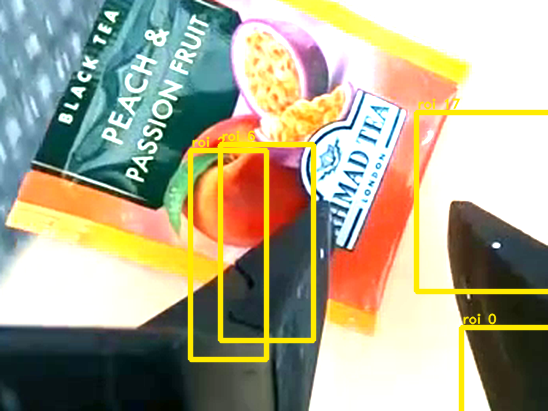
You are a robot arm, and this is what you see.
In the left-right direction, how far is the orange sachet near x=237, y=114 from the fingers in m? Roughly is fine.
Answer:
To be in line with the orange sachet near x=237, y=114, the fingertips should slide 0.03 m to the left.
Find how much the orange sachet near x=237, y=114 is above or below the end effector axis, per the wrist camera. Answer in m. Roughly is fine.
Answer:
Measured in the wrist cam image, the orange sachet near x=237, y=114's vertical distance from the end effector's aim line is 0.02 m up.
